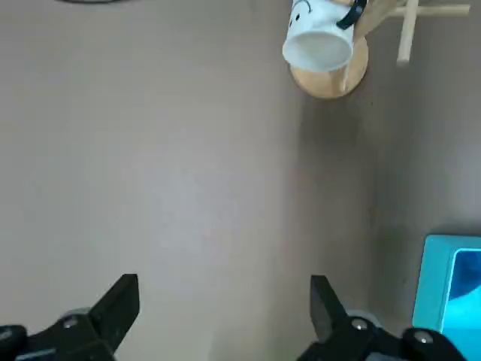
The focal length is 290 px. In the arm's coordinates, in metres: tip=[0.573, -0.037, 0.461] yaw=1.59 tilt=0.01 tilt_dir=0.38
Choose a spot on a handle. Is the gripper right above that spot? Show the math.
Handle: at (355, 13)
Spot straight below the gripper: (240, 178)
Error right in the image: about 0.137 m
Error up in the image: about 0.221 m
Image right, in the arm's axes = (cos(yaw), sin(yaw)) = (cos(1.59), sin(1.59)) = (-0.019, 1.000)
Image up, in the arm's axes = (-sin(yaw), cos(yaw)) = (-1.000, -0.019)
Move = error right * image right + error up * image up = 0.137 * (-0.019, 1.000) + 0.221 * (-1.000, -0.019) = (-0.224, 0.133) m
New position = tip + move = (0.573, -0.037) + (-0.224, 0.133) = (0.349, 0.096) m
Distance to move = sqrt((-0.224)^2 + 0.133^2) = 0.261 m
Lined up (within 0.02 m)? 0.261 >= 0.02, so no
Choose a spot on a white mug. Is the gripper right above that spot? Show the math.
White mug: at (318, 44)
Spot straight below the gripper: (240, 178)
Error right in the image: about 0.103 m
Error up in the image: about 0.196 m
Image right, in the arm's axes = (cos(yaw), sin(yaw)) = (cos(1.59), sin(1.59)) = (-0.019, 1.000)
Image up, in the arm's axes = (-sin(yaw), cos(yaw)) = (-1.000, -0.019)
Move = error right * image right + error up * image up = 0.103 * (-0.019, 1.000) + 0.196 * (-1.000, -0.019) = (-0.198, 0.099) m
New position = tip + move = (0.573, -0.037) + (-0.198, 0.099) = (0.375, 0.062) m
Distance to move = sqrt((-0.198)^2 + 0.099^2) = 0.221 m
Lined up (within 0.02 m)? 0.221 >= 0.02, so no
